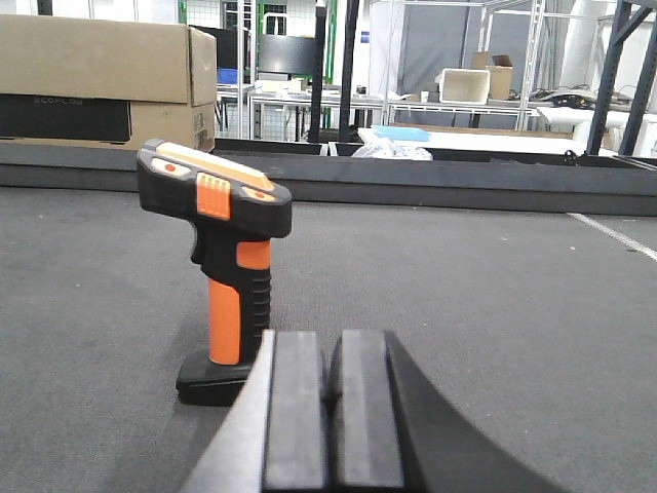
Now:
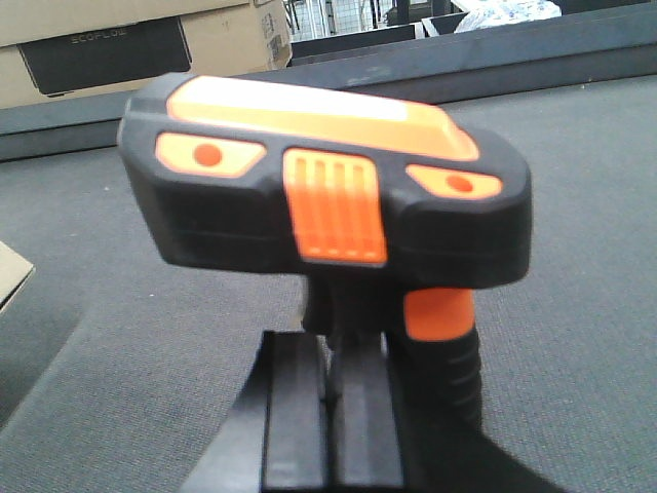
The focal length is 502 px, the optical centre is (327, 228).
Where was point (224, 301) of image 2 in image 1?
[132, 293]
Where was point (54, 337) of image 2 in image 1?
[1, 300]
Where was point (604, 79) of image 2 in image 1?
[429, 205]
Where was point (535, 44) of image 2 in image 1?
[385, 172]
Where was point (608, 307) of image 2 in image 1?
[370, 319]
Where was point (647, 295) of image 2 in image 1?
[393, 316]
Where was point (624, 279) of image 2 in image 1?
[385, 309]
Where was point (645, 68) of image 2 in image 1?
[455, 202]
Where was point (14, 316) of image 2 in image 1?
out of view
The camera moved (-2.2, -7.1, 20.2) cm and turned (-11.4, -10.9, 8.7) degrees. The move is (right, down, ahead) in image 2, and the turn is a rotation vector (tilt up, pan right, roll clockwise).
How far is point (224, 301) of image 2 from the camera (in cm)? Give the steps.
Match in image 1: (132, 293)
Lens distortion: small
Corrected for the turn = (132, 293) rotated by (11.4, 10.9, -8.7) degrees = (241, 212)
Disparity in y = 212 - 301 = -89 px
Pixels from centre = 212 - 228 = -16 px
Depth = (focal length · move down - pixels from centre · move ahead) / disparity = (502 · (-7.1) - (-16) · 20.2) / (-89) = (-3564.2 - (-323.2)) / (-89) = -3241 / (-89) = 36.4 cm
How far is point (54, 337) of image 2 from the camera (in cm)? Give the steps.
Match in image 1: (1, 300)
Lens distortion: small
Corrected for the turn = (1, 300) rotated by (11.4, 10.9, -8.7) degrees = (132, 234)
Disparity in y = 234 - 337 = -103 px
Pixels from centre = 234 - 228 = 6 px
Depth = (focal length · move down - pixels from centre · move ahead) / disparity = (502 · (-7.1) - 6 · 20.2) / (-103) = (-3564.2 - 121.2) / (-103) = -3685.4 / (-103) = 35.8 cm
